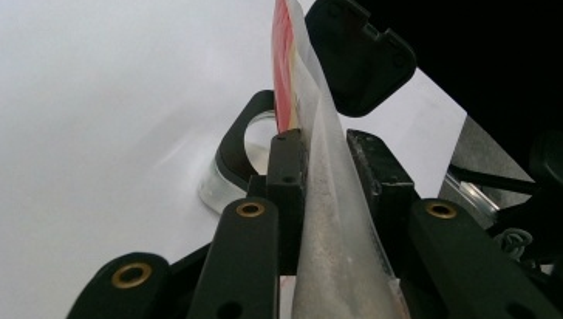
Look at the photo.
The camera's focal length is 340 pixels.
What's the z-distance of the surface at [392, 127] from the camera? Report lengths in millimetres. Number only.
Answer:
386
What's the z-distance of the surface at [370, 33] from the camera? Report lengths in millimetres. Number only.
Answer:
189
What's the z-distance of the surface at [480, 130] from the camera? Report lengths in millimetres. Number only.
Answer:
1454
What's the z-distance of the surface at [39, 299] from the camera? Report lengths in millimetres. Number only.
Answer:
212
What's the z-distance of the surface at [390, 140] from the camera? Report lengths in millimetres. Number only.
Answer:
378
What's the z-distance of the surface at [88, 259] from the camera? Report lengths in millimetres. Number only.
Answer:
230
